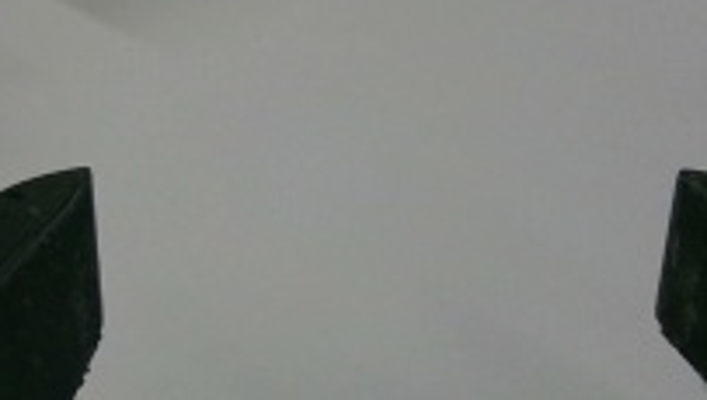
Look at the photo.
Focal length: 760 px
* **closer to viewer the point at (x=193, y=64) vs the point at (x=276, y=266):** The point at (x=276, y=266).
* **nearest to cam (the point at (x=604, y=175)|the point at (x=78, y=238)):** The point at (x=78, y=238).
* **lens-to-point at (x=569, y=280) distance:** 223 mm.
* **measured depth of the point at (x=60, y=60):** 316 mm.
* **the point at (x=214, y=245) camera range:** 237 mm.
